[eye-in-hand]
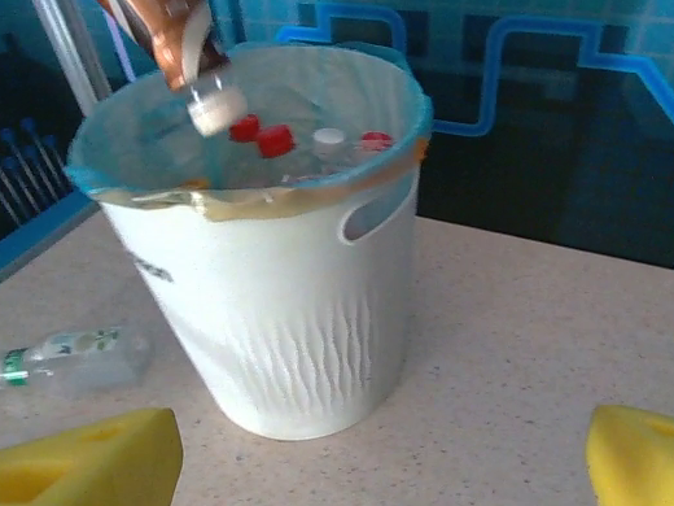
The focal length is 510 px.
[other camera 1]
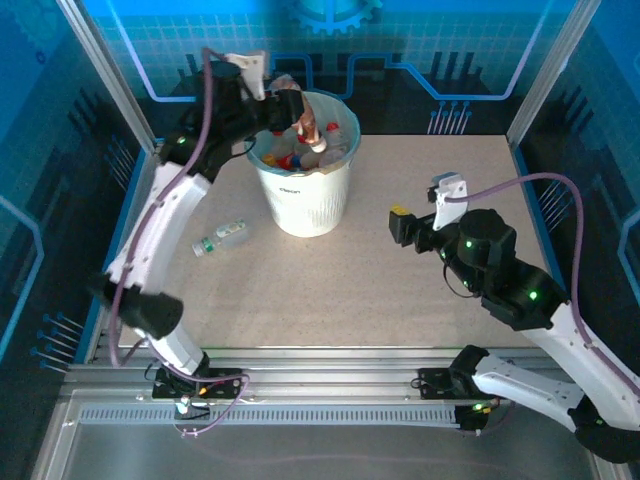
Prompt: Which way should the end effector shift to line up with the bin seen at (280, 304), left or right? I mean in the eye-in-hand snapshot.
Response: Left.

